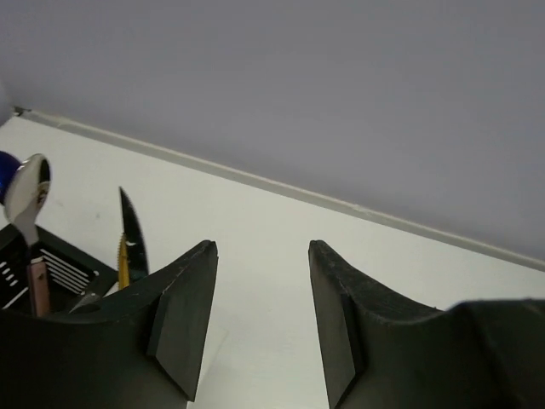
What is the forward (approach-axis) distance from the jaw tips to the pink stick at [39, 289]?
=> 4.7 cm
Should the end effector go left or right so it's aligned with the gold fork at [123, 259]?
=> left
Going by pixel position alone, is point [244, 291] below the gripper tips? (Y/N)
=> Y
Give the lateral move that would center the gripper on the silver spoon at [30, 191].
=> left 19.2 cm
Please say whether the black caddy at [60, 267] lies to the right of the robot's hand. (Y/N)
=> N
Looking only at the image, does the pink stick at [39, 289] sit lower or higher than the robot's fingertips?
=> lower
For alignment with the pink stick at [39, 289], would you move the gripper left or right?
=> left
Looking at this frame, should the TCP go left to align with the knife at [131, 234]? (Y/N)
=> Y
